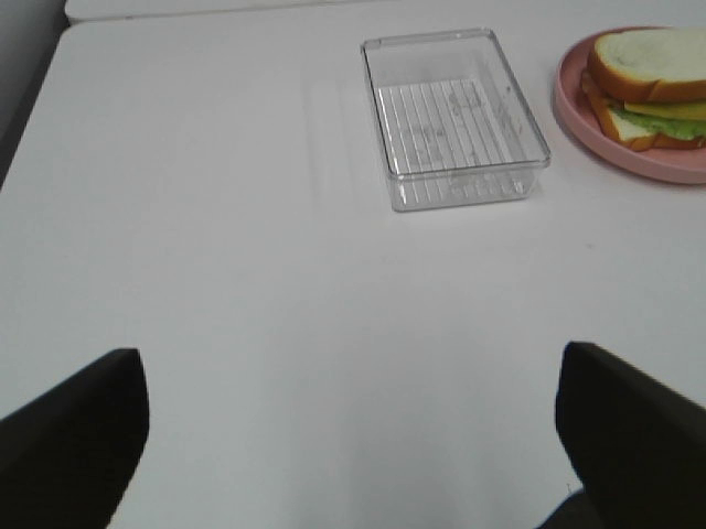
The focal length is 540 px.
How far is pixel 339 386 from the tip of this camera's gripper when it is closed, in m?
0.262

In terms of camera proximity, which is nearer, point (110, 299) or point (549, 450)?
point (549, 450)

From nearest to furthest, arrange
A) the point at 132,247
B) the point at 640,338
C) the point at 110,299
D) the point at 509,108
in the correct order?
1. the point at 640,338
2. the point at 110,299
3. the point at 132,247
4. the point at 509,108

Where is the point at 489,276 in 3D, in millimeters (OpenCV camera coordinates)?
(109, 28, 428)

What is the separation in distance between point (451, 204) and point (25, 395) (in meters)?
0.351

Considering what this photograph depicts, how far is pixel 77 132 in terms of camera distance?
1.777ft

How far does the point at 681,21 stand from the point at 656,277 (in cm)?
38.3

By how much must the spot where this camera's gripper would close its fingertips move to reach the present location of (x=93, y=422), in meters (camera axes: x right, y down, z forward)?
(-0.045, 0.000, -0.024)

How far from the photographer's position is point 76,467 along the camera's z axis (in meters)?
0.092

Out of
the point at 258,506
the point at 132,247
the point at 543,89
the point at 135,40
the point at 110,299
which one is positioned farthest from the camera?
the point at 135,40

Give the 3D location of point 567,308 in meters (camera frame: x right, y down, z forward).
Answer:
(0.162, 0.051, 0.409)

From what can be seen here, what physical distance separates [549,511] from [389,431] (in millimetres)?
103

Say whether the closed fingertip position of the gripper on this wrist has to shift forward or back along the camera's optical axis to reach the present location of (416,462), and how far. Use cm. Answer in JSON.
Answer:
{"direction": "forward", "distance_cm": 22.0}

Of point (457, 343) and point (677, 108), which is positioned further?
point (677, 108)

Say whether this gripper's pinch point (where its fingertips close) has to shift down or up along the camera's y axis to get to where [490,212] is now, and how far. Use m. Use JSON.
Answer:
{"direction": "up", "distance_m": 0.056}

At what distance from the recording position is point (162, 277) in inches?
17.07

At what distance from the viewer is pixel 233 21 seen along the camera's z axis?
65.8cm

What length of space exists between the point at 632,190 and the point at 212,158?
38.1 centimetres

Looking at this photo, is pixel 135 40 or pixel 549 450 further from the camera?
pixel 135 40

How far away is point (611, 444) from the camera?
100mm

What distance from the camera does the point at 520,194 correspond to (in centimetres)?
47.0

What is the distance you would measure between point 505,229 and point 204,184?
269 mm

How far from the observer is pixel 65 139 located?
21.08 inches

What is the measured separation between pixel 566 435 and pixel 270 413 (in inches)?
10.82

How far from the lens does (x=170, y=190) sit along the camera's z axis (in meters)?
0.492

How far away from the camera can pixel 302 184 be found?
1.619ft

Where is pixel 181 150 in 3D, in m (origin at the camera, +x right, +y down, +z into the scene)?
(-0.162, -0.086, 0.523)
